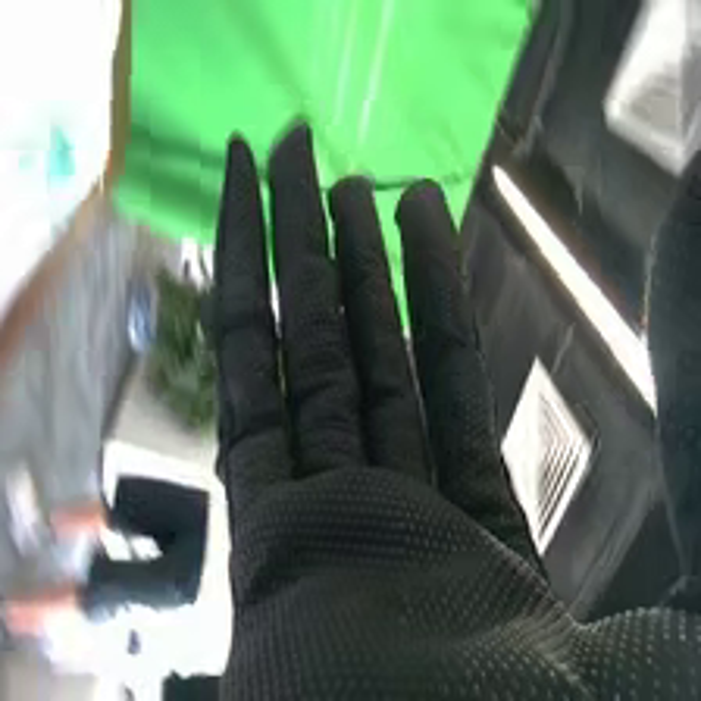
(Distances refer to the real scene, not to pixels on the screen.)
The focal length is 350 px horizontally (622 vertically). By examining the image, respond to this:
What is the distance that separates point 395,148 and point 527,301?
140.3cm

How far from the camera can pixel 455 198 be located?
1.364 meters

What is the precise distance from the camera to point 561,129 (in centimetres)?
218.1

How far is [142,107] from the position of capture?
1.239m

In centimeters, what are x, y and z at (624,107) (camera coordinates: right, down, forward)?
(135.1, -67.5, 174.9)

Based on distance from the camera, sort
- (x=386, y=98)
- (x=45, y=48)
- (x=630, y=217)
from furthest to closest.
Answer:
(x=630, y=217) > (x=386, y=98) > (x=45, y=48)

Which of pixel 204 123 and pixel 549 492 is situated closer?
pixel 204 123

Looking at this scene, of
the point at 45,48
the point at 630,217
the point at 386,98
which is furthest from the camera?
the point at 630,217

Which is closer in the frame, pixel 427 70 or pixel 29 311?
pixel 29 311

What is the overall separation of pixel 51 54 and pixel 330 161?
103.7 centimetres

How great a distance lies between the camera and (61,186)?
0.782 feet

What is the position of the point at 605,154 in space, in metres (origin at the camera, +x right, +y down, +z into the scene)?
(1.385, -0.598, 1.929)

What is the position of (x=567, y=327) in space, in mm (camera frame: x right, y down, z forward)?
(1223, -67, 2008)

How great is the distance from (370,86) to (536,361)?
1.530 meters

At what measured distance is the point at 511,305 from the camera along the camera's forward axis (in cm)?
234.6

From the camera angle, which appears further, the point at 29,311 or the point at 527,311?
the point at 527,311

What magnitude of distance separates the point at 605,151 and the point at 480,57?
115.3 centimetres

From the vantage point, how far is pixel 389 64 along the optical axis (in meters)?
1.155

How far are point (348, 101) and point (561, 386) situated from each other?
1.564 metres

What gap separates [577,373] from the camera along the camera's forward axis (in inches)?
76.18

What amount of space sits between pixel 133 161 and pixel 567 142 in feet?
7.558

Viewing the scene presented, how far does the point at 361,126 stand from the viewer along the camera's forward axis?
1203 millimetres

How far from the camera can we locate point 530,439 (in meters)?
2.094
